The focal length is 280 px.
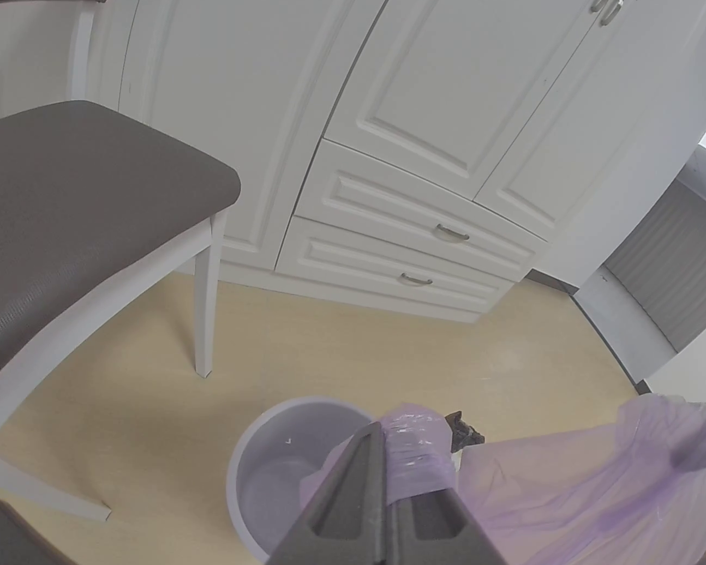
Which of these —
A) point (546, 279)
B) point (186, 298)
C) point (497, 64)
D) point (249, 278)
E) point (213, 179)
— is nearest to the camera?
point (213, 179)

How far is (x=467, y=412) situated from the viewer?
2.426 ft

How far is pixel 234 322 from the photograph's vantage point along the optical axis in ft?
2.219

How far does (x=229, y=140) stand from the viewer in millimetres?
491

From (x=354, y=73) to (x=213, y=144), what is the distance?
11.60 inches

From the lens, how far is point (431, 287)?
2.854 ft

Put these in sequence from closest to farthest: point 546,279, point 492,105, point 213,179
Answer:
1. point 213,179
2. point 492,105
3. point 546,279

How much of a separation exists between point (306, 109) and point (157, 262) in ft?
1.266

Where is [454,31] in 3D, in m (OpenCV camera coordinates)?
(0.172, -0.461, 0.388)

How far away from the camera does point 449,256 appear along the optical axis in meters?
0.780

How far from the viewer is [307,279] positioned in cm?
78.1

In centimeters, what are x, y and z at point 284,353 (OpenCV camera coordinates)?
(-16.8, 17.0, 67.1)

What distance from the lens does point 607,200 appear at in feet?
4.540

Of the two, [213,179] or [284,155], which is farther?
[284,155]

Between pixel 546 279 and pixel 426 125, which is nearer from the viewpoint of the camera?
pixel 426 125

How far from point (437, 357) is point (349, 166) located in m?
0.633

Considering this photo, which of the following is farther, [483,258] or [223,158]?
[483,258]

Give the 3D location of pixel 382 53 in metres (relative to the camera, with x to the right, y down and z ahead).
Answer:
(0.042, -0.406, 0.415)

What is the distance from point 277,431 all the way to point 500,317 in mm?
1185

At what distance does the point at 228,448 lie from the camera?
463 mm

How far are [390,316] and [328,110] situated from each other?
640mm

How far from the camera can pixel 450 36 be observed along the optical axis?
1.297 feet

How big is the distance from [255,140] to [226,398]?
511 mm
